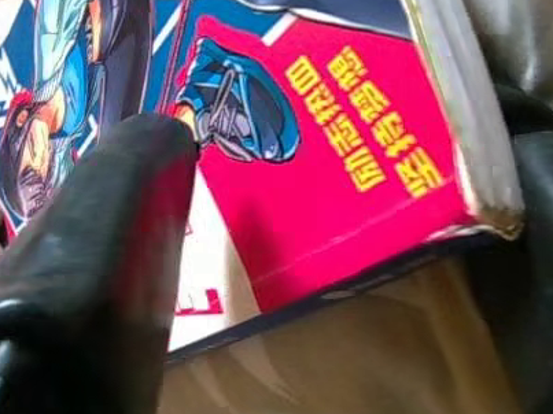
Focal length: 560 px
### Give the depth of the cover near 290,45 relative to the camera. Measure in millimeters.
The depth is 98 millimeters.

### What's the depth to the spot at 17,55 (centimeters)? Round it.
Roughly 23 centimeters.

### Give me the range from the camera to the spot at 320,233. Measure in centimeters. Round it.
Roughly 9 centimeters from the viewpoint.

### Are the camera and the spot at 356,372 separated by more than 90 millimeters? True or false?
True

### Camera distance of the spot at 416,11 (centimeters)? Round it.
The spot at 416,11 sits about 7 centimeters away.

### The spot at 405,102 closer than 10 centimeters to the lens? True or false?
True

